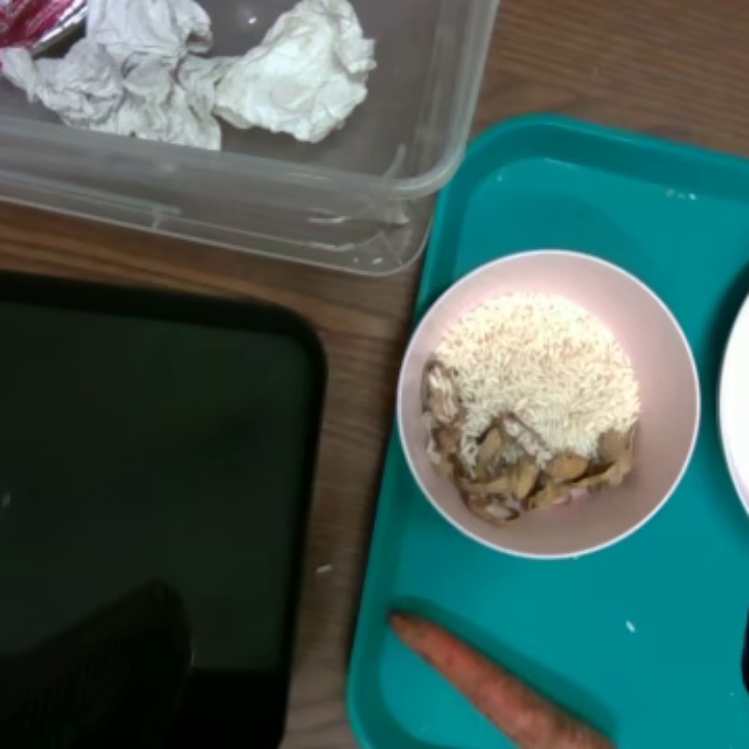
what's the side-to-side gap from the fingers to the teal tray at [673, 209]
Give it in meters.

Right by 0.096 m

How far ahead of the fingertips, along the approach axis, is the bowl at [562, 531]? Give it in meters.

0.149 m

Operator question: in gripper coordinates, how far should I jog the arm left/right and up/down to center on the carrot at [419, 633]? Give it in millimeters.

Left by 22 mm and down by 156 mm

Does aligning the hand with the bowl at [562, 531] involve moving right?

Yes

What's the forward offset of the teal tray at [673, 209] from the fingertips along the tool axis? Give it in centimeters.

25.1 cm

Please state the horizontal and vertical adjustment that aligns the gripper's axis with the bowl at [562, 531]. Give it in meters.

Right by 0.038 m and down by 0.106 m

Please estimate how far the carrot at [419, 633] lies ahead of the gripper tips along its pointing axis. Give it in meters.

0.143 m

